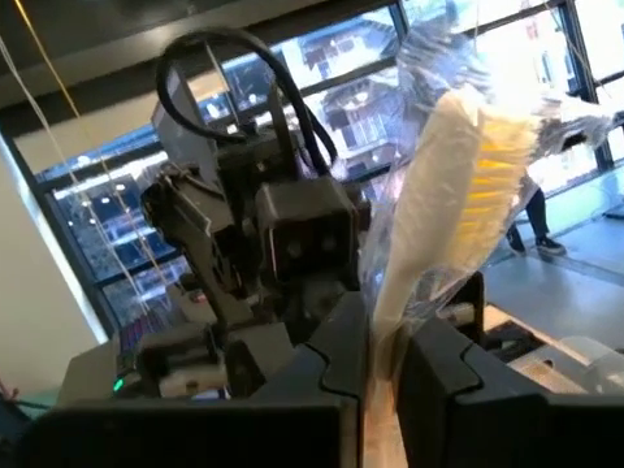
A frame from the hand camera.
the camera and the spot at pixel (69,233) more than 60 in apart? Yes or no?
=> yes
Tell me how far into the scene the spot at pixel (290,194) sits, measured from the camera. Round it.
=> 23 cm
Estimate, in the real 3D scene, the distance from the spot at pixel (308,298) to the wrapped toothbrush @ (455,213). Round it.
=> 16 cm
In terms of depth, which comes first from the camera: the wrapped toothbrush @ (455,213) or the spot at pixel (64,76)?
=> the wrapped toothbrush @ (455,213)
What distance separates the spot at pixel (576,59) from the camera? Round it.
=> 355 cm
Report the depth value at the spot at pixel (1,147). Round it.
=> 324 cm
